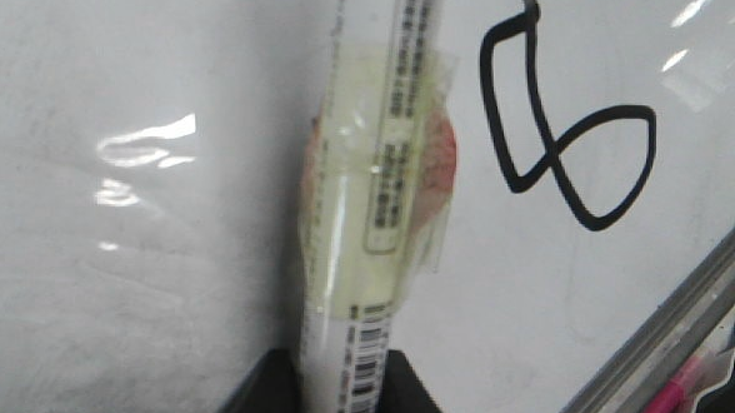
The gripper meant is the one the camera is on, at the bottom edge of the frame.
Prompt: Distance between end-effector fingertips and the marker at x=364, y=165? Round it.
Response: Around 2 in

